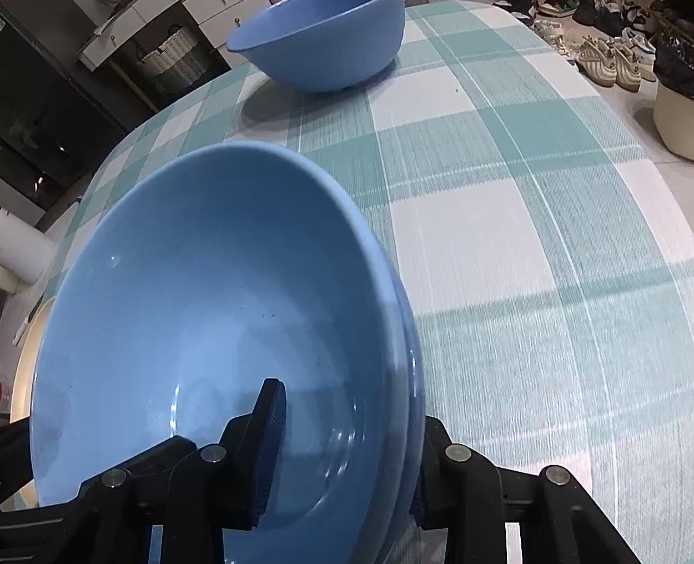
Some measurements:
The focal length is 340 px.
Q: Of the spot at pixel (50, 427) and the spot at pixel (432, 246), which has the smaller depth? Use a full sentence.
A: Weighing the spot at pixel (50, 427) against the spot at pixel (432, 246) for camera distance, the nearer is the spot at pixel (50, 427).
Q: How far off is the spot at pixel (476, 249) from whoever took this picture? Use a full sentence.
A: The distance between the camera and the spot at pixel (476, 249) comes out to 16.6 cm.
Q: Could you tell me how far apart the spot at pixel (433, 285) and the spot at pixel (47, 195) really are? Use a full sentence.
A: From the spot at pixel (433, 285) to the spot at pixel (47, 195) it is 308.8 cm.
